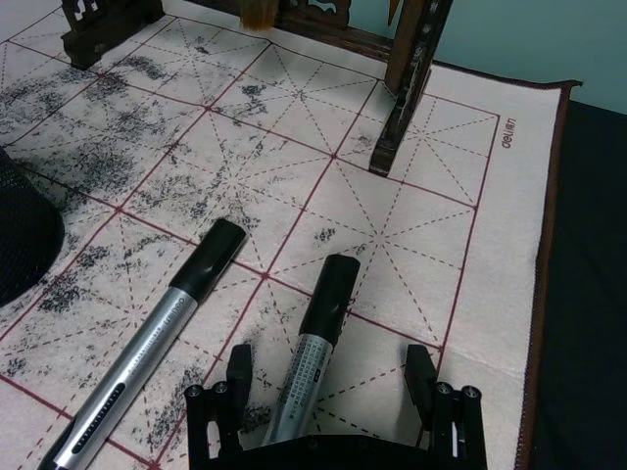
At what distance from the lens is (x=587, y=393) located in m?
0.18

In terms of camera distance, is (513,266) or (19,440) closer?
(19,440)

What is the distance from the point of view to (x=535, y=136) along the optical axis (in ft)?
0.92

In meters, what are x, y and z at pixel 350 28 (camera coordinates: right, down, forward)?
(0.023, -0.131, 0.242)

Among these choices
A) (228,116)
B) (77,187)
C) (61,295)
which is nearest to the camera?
(61,295)

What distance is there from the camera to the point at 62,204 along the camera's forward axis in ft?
0.75

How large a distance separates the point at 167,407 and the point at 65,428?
43 mm

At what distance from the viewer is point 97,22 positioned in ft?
0.97

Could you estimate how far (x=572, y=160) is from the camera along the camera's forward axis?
0.878 feet

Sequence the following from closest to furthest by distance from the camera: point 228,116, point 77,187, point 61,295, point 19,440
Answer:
point 19,440, point 61,295, point 77,187, point 228,116

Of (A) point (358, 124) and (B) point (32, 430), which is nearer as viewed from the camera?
(B) point (32, 430)

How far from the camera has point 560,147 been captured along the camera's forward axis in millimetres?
274

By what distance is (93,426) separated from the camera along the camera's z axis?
6.11 inches

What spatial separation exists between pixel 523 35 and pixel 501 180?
0.14 m

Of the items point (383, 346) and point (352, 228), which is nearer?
point (383, 346)

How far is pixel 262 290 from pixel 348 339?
2.04 inches

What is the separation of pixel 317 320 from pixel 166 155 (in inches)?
6.10

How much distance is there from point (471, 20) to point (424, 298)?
23.8cm

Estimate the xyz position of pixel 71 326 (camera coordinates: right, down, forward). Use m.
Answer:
(-0.121, 0.045, 0.190)

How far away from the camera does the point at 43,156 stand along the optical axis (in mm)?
248

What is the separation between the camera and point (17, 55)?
30.5 cm

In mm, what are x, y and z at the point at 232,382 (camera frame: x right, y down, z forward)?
(-31, 55, 144)
